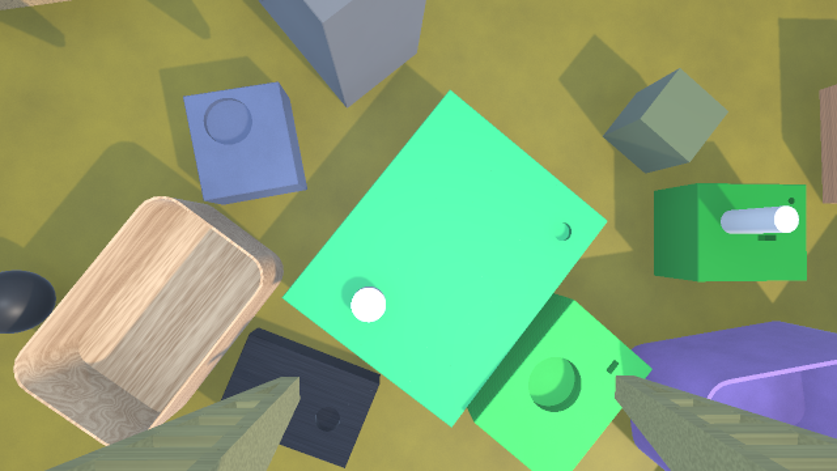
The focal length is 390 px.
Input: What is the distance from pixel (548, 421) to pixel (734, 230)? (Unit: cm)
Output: 17.6
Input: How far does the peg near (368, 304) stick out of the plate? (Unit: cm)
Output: 0.7
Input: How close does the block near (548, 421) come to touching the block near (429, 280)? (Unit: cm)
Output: 0.6
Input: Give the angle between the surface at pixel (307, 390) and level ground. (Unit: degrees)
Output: 0
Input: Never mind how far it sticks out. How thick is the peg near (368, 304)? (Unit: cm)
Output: 2.2
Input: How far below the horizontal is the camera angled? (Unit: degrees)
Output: 85
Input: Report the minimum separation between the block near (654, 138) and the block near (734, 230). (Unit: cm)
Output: 1.5
